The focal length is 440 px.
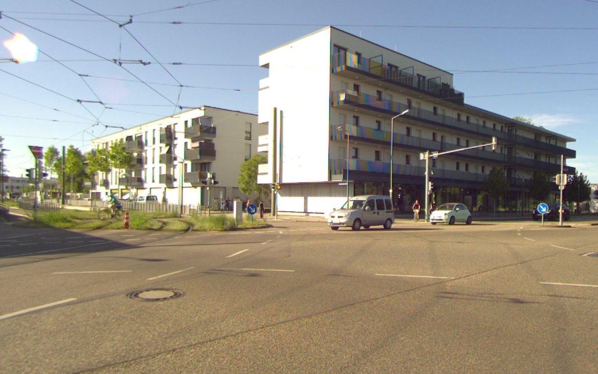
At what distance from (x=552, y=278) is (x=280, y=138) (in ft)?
123

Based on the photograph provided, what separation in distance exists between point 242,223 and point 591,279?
17555 millimetres

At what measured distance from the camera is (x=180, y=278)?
7.33 metres

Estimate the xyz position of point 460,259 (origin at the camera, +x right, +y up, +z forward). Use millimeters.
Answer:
(3730, -1597, 9895)

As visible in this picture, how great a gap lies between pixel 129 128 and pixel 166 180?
18.0 m

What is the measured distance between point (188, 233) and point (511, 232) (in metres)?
13.4

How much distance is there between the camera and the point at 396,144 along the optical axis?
43835 millimetres

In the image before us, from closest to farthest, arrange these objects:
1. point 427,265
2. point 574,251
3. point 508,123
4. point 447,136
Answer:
1. point 427,265
2. point 574,251
3. point 447,136
4. point 508,123

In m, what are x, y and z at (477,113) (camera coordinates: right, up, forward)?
(23.56, 9.29, 56.94)

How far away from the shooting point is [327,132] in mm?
39214

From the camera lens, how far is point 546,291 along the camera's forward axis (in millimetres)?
6737

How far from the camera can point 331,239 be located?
43.0 ft

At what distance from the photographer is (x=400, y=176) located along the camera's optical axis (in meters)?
43.6

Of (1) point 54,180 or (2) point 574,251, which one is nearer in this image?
(2) point 574,251

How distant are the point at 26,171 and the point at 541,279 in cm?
2885

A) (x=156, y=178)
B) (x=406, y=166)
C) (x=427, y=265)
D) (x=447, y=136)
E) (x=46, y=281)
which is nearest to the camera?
(x=46, y=281)

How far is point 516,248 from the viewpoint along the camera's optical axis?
11.9 m

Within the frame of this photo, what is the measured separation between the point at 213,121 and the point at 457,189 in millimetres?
32580

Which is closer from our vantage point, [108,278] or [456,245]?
[108,278]

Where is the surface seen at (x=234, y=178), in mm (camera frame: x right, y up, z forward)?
(-8896, 1092, 61810)

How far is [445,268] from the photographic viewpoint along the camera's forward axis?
8.64 metres

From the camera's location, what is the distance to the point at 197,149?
57884mm

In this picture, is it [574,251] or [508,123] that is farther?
[508,123]
